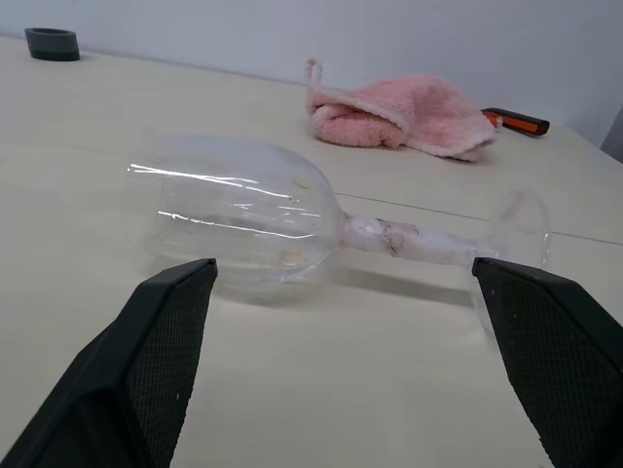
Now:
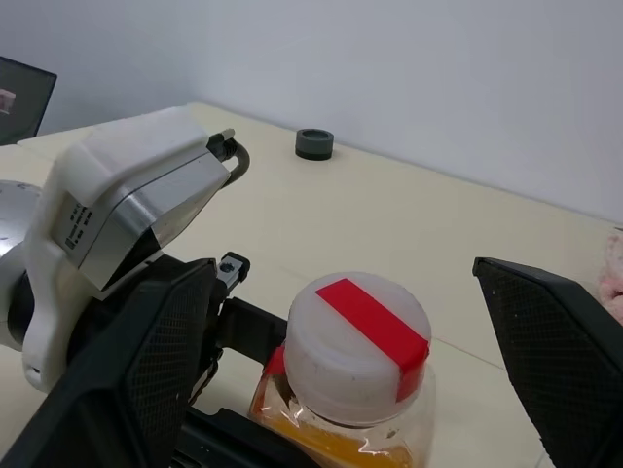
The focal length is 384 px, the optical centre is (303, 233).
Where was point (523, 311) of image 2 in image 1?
on the gripper
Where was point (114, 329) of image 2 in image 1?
on the gripper
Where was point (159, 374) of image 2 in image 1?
on the gripper
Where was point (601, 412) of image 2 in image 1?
on the gripper
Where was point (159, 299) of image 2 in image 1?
on the gripper
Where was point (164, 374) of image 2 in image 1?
on the gripper
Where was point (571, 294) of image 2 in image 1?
on the gripper
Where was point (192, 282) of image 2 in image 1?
on the gripper
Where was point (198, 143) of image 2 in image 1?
out of view
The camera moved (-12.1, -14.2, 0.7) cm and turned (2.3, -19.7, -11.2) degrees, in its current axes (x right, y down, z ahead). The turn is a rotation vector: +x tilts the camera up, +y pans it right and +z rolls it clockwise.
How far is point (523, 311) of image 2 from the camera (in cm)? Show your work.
In image 1: it moves with the camera, so can't triangulate
Depth: about 8.2 cm
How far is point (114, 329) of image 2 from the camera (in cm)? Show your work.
In image 1: it moves with the camera, so can't triangulate
Depth: about 6.5 cm
